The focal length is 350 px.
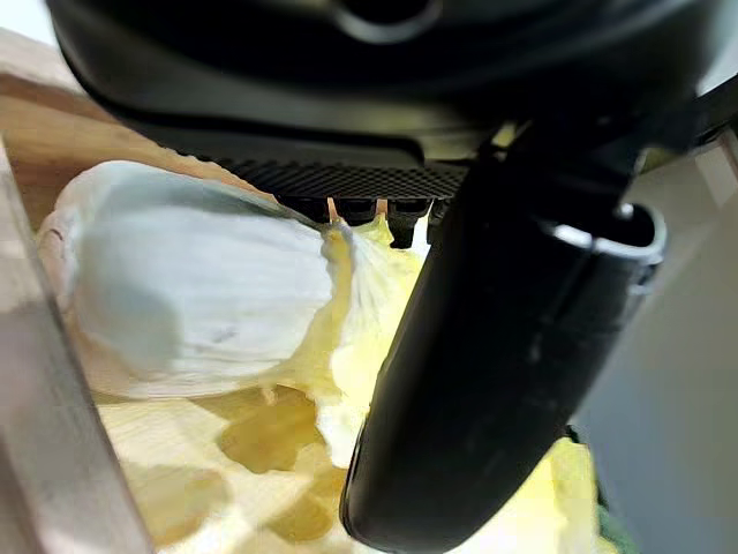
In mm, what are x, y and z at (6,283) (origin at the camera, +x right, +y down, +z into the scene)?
(-83, -2, 75)

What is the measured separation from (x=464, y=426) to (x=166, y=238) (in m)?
0.092

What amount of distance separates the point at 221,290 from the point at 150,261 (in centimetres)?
1.9

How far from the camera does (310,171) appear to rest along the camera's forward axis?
74mm

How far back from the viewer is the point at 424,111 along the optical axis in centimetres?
4.9

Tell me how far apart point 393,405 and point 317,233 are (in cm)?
7.9

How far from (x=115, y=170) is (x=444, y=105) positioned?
0.096 metres

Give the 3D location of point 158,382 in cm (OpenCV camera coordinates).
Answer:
(-6.7, 2.6, 10.3)

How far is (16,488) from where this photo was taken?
0.071 meters

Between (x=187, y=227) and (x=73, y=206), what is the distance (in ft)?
0.090

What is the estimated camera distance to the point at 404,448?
0.202 feet

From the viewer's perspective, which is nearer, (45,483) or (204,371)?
(45,483)

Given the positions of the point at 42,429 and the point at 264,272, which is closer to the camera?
the point at 42,429

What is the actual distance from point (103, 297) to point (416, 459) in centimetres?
8.9

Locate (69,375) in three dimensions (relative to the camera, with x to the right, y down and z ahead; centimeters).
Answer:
(-7.4, 1.9, 8.1)

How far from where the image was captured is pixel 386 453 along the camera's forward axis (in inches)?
2.53

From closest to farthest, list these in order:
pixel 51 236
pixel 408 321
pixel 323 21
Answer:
1. pixel 323 21
2. pixel 408 321
3. pixel 51 236

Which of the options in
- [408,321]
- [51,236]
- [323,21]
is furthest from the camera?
[51,236]

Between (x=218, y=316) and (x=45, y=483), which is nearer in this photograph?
(x=45, y=483)

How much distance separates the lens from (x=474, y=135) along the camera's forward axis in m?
0.053

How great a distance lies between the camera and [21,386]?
0.074 metres

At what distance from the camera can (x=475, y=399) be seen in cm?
5.5

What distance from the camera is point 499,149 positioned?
0.052 m
